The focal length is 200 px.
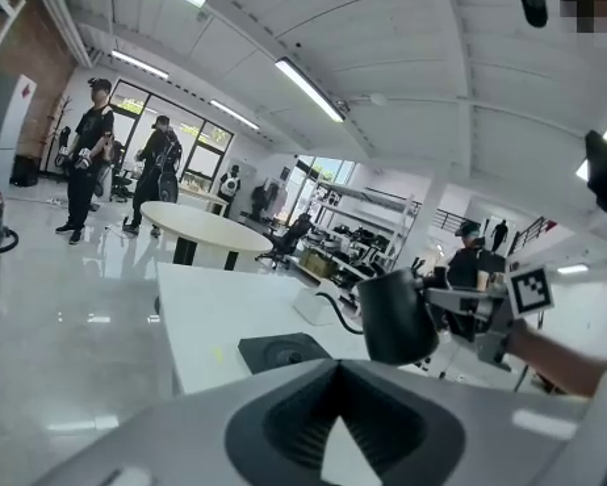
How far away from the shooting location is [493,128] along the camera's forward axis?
1.458 meters

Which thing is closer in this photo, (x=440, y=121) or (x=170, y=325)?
(x=170, y=325)

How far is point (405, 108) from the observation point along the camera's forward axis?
209.6cm

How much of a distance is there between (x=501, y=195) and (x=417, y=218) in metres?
1.369

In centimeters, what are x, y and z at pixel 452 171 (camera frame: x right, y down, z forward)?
(233.5, -121.7, 257.8)

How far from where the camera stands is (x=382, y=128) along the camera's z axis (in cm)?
278.7

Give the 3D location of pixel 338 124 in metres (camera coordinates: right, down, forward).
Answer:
(0.574, -2.173, 3.317)

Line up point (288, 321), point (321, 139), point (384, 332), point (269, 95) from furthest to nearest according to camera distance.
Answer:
1. point (321, 139)
2. point (269, 95)
3. point (288, 321)
4. point (384, 332)

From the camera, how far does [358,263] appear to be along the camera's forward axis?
3.013m

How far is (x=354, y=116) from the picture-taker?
2857 millimetres

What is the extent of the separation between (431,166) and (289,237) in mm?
2694

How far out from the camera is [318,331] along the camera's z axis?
0.551 meters

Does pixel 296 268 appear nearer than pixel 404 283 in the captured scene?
No

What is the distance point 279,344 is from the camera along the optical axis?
39.3cm

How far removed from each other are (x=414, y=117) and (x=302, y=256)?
112.02 inches

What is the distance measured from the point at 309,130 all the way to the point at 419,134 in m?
2.422

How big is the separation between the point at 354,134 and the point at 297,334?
3.611 meters

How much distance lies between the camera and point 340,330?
0.603 m

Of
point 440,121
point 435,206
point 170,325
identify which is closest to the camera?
point 170,325

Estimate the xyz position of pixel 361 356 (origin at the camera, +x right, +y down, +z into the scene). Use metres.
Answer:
(0.159, 0.321, 0.486)

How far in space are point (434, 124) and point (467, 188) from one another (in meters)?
1.173

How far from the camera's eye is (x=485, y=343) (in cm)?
19.3

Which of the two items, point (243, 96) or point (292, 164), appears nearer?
point (243, 96)
